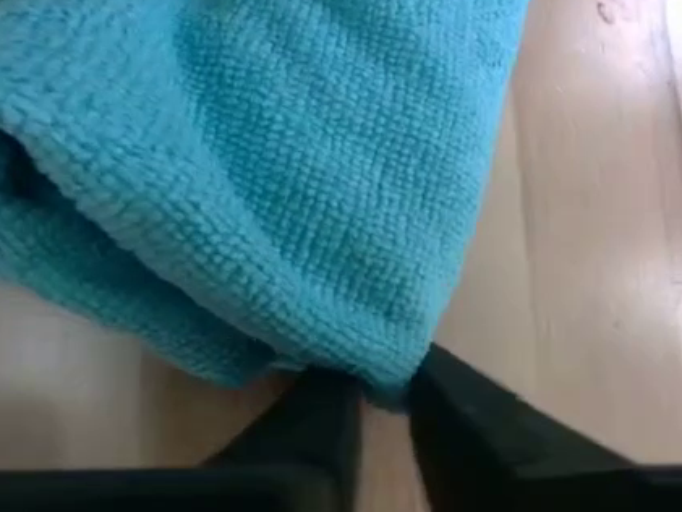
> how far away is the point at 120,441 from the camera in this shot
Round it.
about 4 inches
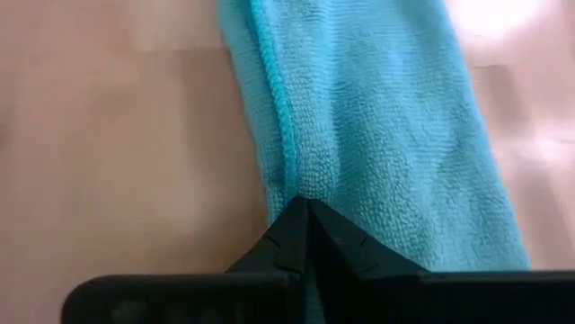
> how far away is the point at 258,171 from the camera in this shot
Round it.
about 4 inches
